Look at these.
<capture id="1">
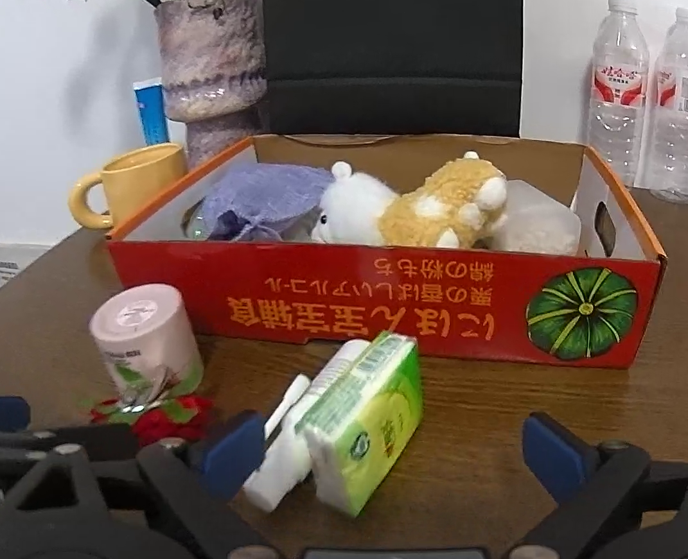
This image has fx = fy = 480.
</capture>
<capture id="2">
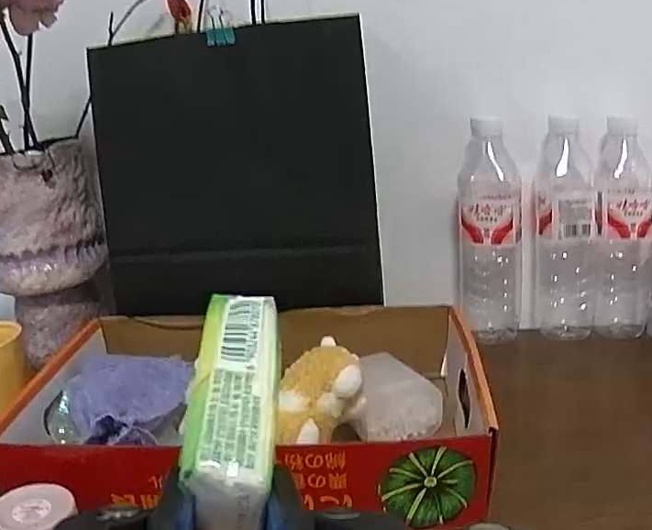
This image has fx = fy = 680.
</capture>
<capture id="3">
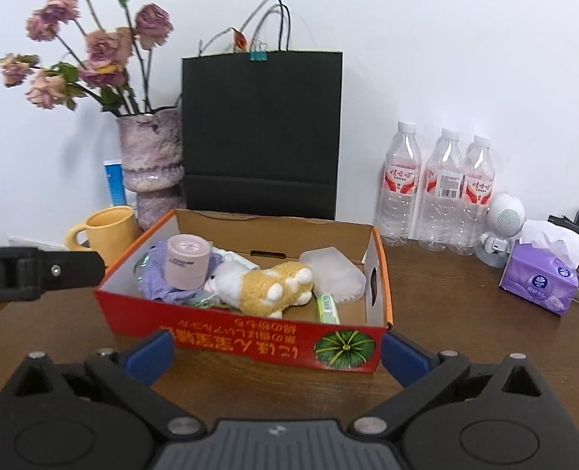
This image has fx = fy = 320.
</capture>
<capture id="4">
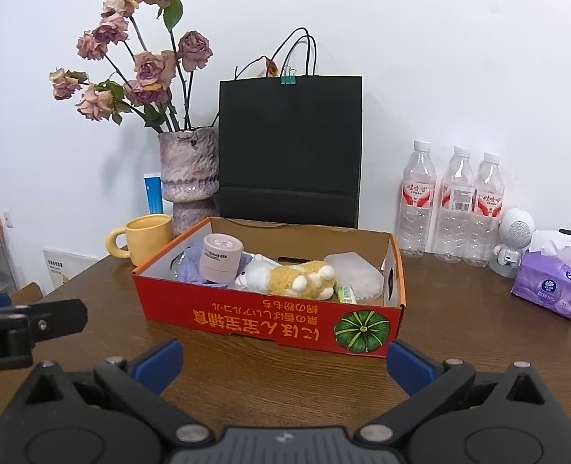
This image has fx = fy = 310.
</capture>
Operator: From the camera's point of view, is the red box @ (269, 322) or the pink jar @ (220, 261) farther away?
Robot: the pink jar
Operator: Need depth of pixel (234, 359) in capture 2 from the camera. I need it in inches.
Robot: 5.7 in
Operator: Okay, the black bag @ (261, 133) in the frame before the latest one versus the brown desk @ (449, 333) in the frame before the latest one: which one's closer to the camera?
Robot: the brown desk
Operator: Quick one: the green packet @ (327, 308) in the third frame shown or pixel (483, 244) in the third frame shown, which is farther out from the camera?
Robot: pixel (483, 244) in the third frame shown
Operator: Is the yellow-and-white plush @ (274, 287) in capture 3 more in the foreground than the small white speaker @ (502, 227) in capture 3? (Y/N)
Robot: Y
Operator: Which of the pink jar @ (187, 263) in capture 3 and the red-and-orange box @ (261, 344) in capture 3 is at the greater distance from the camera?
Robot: the pink jar
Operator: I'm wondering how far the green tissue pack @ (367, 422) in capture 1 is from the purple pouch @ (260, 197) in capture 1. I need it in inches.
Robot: 8.4 in
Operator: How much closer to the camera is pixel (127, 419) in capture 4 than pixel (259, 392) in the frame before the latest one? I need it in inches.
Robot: 9.3 in
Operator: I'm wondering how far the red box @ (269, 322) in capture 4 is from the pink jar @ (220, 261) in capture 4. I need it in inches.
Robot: 4.6 in
